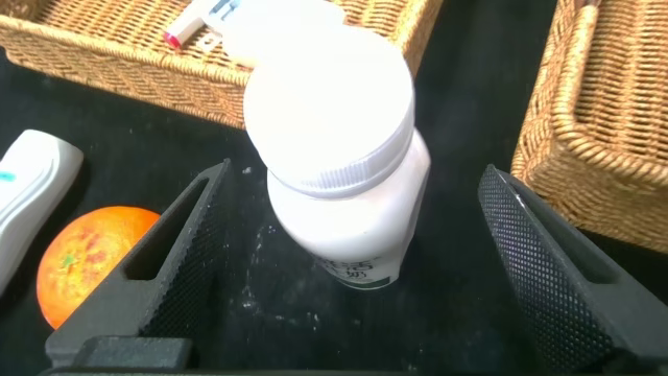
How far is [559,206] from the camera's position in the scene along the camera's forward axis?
18.8 centimetres

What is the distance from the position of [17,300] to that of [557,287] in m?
0.32

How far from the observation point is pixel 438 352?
0.18 metres

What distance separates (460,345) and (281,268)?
0.365 ft

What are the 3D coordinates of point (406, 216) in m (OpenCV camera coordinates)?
(0.023, 0.008, 0.104)

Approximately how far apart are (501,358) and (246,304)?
0.15 m

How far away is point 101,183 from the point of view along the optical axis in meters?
0.26

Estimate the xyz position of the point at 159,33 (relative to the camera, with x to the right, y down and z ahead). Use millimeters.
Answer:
(-157, -143, 306)

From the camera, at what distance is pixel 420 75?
9.89 inches

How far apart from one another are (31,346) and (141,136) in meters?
0.16

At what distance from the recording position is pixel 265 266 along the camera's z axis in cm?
21.5

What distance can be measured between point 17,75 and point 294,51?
397mm

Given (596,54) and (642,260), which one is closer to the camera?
(642,260)

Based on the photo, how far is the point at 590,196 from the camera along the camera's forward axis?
0.17m

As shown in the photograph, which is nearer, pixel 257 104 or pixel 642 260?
pixel 257 104

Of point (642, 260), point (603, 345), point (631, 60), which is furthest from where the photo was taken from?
point (631, 60)

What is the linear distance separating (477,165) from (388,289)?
3.85 inches

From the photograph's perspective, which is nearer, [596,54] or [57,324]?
[57,324]

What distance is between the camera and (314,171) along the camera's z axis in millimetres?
75

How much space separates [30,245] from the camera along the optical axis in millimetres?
251

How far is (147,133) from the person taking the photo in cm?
27.5

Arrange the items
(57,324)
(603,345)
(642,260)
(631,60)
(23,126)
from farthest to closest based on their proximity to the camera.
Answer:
(23,126), (631,60), (642,260), (57,324), (603,345)

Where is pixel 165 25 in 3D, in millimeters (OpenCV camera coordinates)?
(-153, -152, 309)
